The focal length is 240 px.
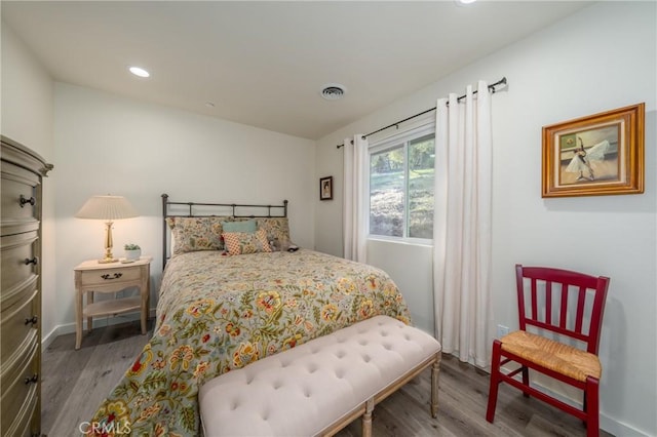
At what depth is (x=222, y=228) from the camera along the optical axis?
303 cm

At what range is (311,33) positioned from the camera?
1.77m

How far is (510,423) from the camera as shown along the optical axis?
4.83ft

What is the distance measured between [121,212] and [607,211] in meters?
3.80

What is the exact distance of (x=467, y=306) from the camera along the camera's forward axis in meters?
2.06

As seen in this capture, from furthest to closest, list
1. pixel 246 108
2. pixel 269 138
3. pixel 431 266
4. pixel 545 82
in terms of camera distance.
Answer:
pixel 269 138 → pixel 246 108 → pixel 431 266 → pixel 545 82

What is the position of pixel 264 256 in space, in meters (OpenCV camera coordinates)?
(-0.67, 0.40, 2.55)

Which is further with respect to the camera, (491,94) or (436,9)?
(491,94)

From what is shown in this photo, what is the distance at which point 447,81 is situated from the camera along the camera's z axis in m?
2.30

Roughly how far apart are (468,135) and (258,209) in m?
2.83

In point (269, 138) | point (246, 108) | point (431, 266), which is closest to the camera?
point (431, 266)

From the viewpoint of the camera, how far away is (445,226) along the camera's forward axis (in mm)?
2256

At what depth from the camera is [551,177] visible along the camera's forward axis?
1.68m

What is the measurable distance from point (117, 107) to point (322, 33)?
2.49 metres

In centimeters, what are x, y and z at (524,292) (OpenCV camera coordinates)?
(145, 55, 180)

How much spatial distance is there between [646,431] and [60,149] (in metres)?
4.94

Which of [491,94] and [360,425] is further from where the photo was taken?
[491,94]

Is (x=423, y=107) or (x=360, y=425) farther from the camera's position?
(x=423, y=107)

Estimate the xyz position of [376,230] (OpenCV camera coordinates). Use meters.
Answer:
(0.63, 0.16, 3.21)

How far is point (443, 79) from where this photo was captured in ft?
7.62

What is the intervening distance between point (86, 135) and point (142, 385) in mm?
2776

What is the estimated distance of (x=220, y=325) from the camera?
1263mm

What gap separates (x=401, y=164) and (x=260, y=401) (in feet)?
8.51
